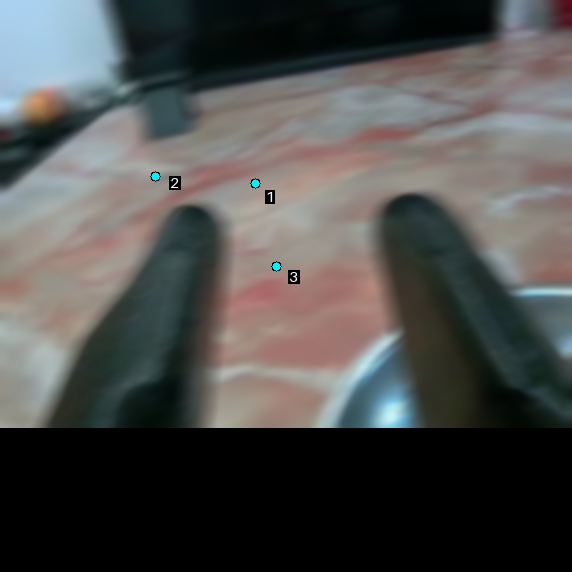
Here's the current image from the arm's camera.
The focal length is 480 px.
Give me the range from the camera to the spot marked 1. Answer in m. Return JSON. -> {"answer_m": 0.45}
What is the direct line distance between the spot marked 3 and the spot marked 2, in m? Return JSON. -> {"answer_m": 0.26}
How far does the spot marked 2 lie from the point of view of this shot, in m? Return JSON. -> {"answer_m": 0.52}
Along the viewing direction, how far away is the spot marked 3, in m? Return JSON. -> {"answer_m": 0.32}
